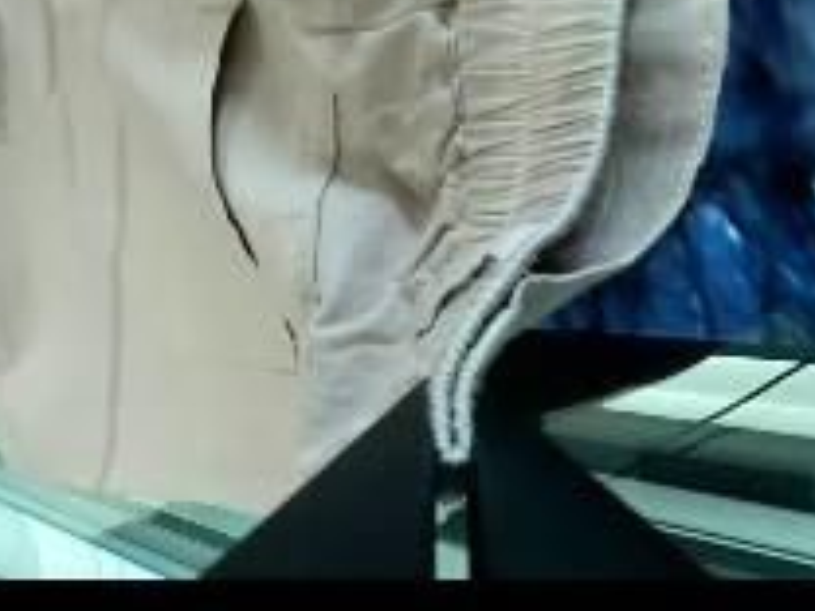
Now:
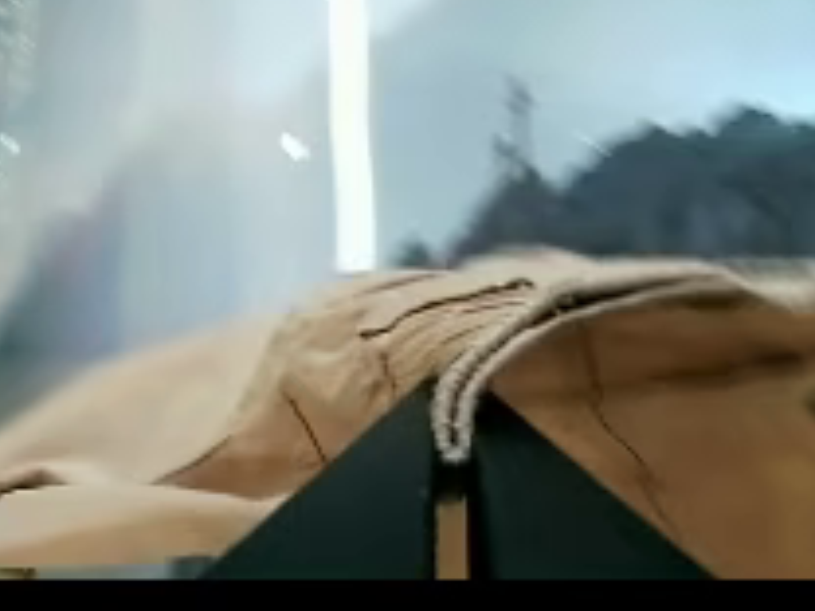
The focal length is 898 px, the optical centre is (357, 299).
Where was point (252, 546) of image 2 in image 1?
on the gripper
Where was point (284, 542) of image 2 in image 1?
on the gripper
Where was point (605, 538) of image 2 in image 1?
on the gripper
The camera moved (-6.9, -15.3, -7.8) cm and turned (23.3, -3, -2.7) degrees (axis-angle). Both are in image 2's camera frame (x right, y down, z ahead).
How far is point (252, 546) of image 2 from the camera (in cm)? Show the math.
Match in image 1: it moves with the camera, so can't triangulate
Depth by eye ≈ 10.2 cm
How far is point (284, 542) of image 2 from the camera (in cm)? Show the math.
Match in image 1: it moves with the camera, so can't triangulate
Depth by eye ≈ 10.3 cm
